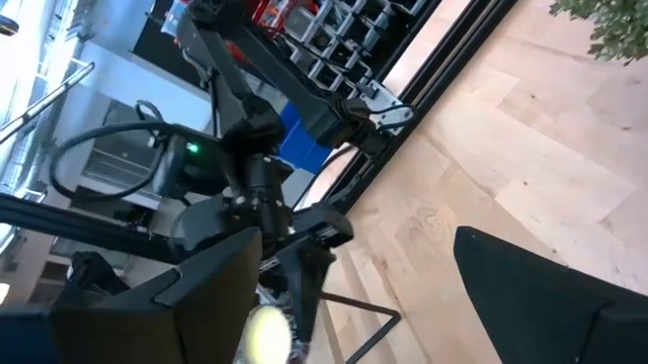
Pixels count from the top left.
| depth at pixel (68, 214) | 20.0 inches |
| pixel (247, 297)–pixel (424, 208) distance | 16.8 inches |
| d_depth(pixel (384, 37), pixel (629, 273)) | 68.2 inches |
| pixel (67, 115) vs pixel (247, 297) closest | pixel (247, 297) |
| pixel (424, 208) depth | 19.1 inches |
